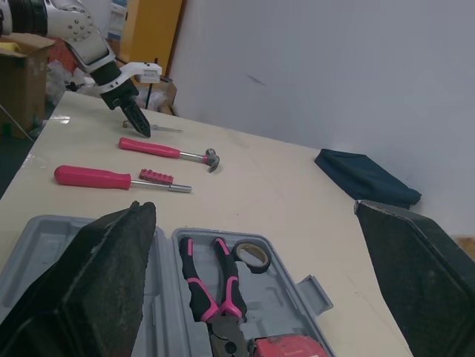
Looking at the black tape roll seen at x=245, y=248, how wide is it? 4.4 cm
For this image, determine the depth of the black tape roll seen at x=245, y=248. 33.5 cm
